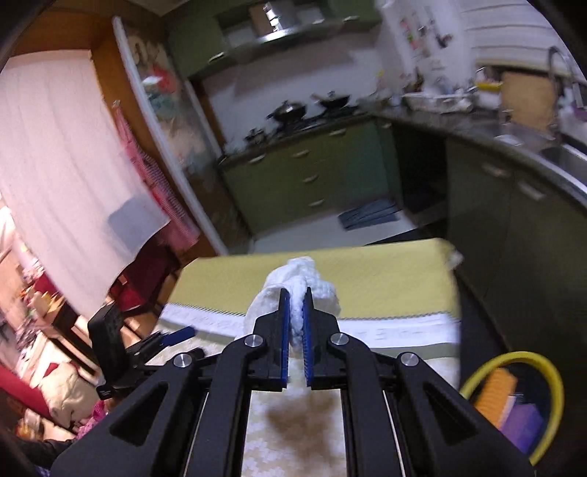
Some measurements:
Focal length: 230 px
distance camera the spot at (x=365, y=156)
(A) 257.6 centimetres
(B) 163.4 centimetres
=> (B) 163.4 centimetres
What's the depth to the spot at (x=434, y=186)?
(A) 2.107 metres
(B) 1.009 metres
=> (B) 1.009 metres
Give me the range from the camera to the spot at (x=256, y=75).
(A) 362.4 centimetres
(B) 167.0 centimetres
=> (B) 167.0 centimetres
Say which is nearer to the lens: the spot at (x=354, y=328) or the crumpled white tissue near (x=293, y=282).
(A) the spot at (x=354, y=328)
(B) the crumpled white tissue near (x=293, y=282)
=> (B) the crumpled white tissue near (x=293, y=282)
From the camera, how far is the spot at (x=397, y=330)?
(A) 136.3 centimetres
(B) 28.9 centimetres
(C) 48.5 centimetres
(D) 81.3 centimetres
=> (B) 28.9 centimetres
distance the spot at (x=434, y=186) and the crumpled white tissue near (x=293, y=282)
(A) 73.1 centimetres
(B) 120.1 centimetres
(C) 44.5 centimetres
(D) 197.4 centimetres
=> (B) 120.1 centimetres
